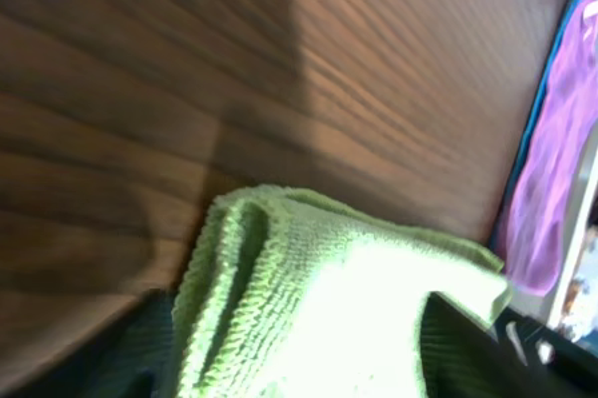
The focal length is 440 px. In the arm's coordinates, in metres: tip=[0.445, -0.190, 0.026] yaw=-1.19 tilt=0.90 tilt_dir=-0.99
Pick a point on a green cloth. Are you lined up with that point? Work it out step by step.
Green cloth: pixel (310, 282)
Going straight down, the gripper lands at: (218, 275)
Gap right in the picture ≈ 0.026 m
Gap up in the picture ≈ -0.011 m
Picture right, in the arm's axes = (cos(yaw), sin(yaw)) = (cos(-1.19), sin(-1.19)) = (0.372, -0.928)
Picture up, in the arm's axes = (-sin(yaw), cos(yaw)) = (0.928, 0.372)
Move = gap right × picture right + gap up × picture up = 0.026 × (0.372, -0.928) + (-0.011) × (0.928, 0.372) = (-0.001, -0.028) m
Target = tip + move = (0.445, -0.190) + (-0.001, -0.028) = (0.444, -0.218) m
Length of the move = √((-0.001)² + (-0.028)²) = 0.028 m
Lined up (within 0.02 m)? 0.028 ≥ 0.02, so no
